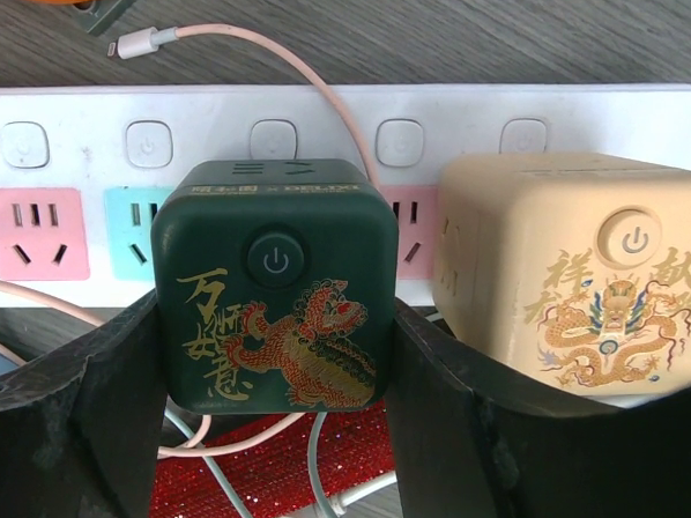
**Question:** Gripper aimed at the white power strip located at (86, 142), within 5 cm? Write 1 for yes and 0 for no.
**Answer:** 0

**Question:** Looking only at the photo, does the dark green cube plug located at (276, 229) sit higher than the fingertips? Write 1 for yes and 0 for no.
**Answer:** 1.

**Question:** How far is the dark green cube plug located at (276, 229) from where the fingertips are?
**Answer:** approx 4.3 cm

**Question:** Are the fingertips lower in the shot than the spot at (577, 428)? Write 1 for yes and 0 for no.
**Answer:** 0.

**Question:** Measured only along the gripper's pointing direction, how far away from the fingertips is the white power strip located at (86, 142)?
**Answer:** Approximately 5.0 cm.

